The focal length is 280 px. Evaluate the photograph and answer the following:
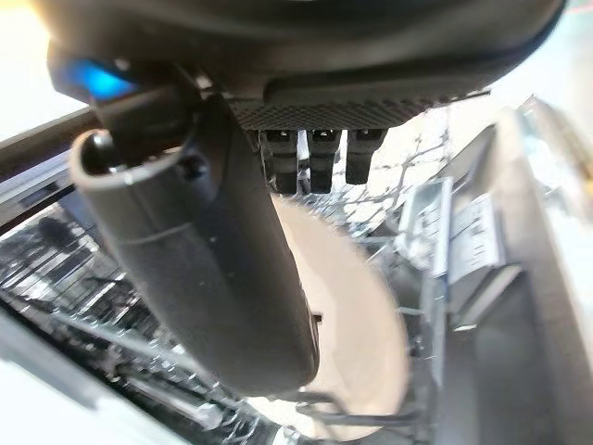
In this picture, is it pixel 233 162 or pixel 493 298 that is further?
pixel 493 298

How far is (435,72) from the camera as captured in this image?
58mm

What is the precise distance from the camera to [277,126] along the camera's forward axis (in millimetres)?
85

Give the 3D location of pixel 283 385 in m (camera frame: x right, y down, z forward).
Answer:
(-0.004, 0.049, 0.090)

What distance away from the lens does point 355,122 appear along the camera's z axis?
3.27 inches

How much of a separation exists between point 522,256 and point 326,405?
22.0 cm

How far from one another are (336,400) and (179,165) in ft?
0.514

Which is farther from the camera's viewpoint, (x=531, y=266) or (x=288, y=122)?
(x=531, y=266)

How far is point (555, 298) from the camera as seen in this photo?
0.675 ft

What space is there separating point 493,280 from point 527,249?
3.9cm

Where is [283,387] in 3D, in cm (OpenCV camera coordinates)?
(-0.4, 5.1, 9.1)

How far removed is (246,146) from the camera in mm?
61

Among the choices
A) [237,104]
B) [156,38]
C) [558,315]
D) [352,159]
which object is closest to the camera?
[156,38]

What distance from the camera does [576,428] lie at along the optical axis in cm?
15.9

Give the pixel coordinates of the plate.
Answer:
[361, 316]

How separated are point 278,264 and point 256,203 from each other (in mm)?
17

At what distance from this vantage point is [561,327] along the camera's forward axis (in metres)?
0.192

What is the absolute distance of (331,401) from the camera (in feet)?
0.512
